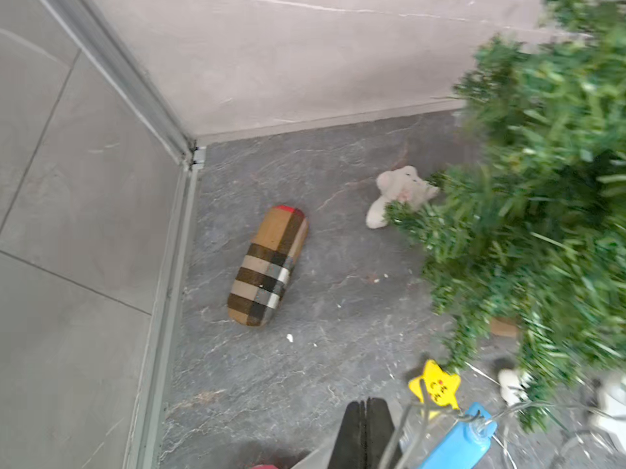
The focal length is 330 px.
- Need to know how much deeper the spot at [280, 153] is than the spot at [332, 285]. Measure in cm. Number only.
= 12.1
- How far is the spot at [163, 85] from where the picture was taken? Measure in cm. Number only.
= 56.6
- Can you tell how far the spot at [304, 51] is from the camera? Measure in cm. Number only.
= 50.0
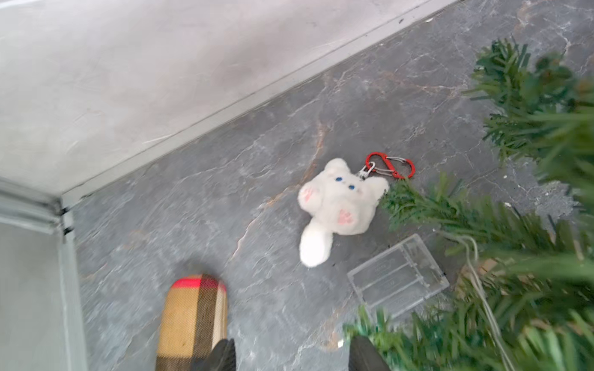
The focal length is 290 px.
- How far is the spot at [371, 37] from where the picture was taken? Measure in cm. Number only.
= 37.3
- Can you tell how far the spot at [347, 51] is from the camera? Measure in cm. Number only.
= 37.3
